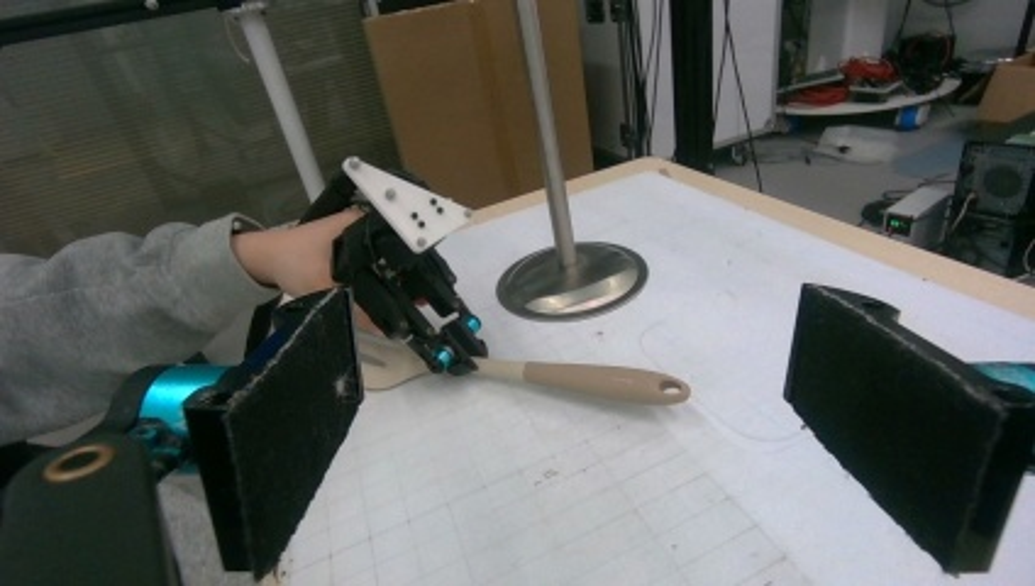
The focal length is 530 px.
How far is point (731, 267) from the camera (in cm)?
48.8
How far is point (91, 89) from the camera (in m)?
2.463
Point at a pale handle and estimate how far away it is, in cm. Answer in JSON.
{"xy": [618, 384], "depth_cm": 34.3}
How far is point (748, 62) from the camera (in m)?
2.469
